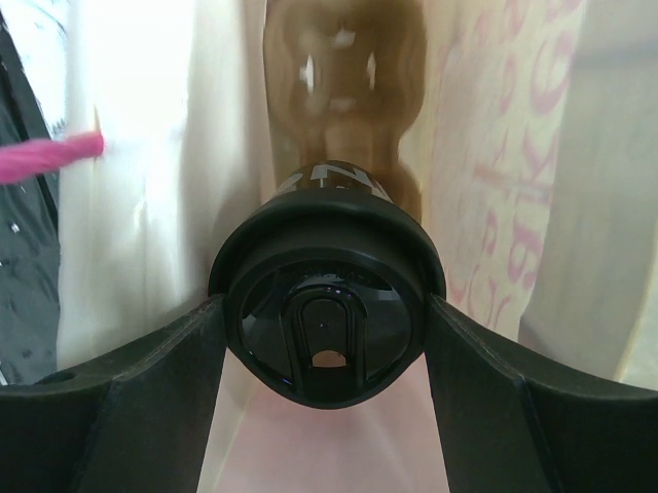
I'd like to know how much farther the spot at pixel (260,252) is than the spot at pixel (565,471) from where the camera is. Round it.
Roughly 3 in
I'd like to know how much farther the spot at pixel (40,115) is than the spot at pixel (74,370) from where the camera is. Round it.
Roughly 7 in
I'd like to know how much farther the spot at pixel (29,264) is than the spot at pixel (541,445) from where the camera is. Round it.
Roughly 8 in
What distance separates the spot at pixel (39,320) from the camera? Round it.
Roughly 11 in
The spot at pixel (565,471) is how far from the spot at pixel (39,320)? Round it.
Roughly 13 in
